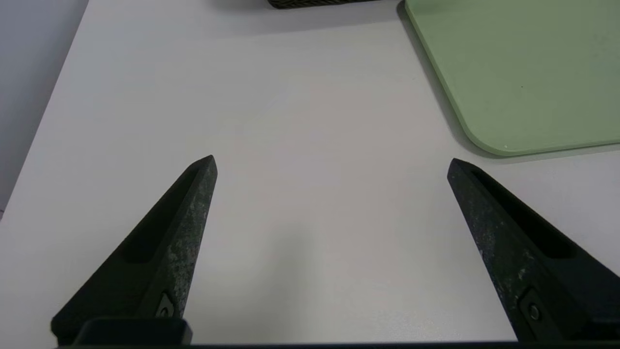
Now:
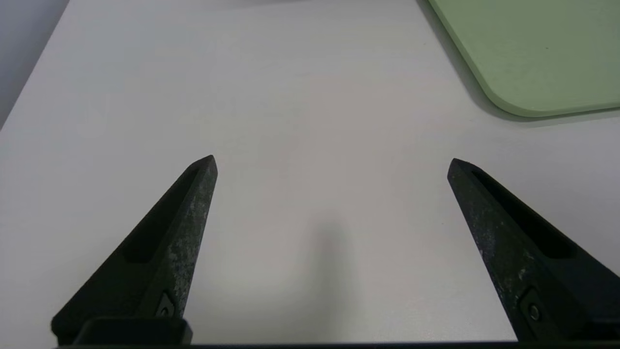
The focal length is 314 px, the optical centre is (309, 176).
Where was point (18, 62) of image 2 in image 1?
[35, 90]
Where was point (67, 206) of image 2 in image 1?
[91, 234]
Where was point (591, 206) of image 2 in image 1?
hidden
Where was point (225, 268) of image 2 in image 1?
[235, 293]
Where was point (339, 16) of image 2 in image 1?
[334, 48]
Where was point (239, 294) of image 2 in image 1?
[247, 316]
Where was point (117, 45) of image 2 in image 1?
[127, 73]
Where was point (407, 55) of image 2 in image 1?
[395, 90]
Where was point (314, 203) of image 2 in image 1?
[311, 234]
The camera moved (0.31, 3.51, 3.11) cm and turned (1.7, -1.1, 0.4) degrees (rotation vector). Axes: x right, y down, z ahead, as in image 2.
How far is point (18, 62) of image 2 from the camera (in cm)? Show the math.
Match in image 1: (35, 90)
Lens distortion: small
Without the rotation = (35, 90) rotated by (-1.7, 1.1, -0.4) degrees = (47, 103)
Parallax in y = 103 - 62 = 41 px
Pixels from centre = 103 - 176 = -73 px
Depth = (focal length * move down - pixels from centre * move ahead) / parallax = (314 * 3.51 - (-73) * 3.11) / 41 = (1102.14 - (-227.03)) / 41 = 1329.17 / 41 = 32.4 cm
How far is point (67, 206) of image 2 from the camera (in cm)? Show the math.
Match in image 1: (91, 234)
Lens distortion: small
Without the rotation = (91, 234) rotated by (-1.7, 1.1, -0.4) degrees = (99, 244)
Parallax in y = 244 - 206 = 38 px
Pixels from centre = 244 - 176 = 68 px
Depth = (focal length * move down - pixels from centre * move ahead) / parallax = (314 * 3.51 - 68 * 3.11) / 38 = (1102.14 - 211.48) / 38 = 890.66 / 38 = 23.4 cm
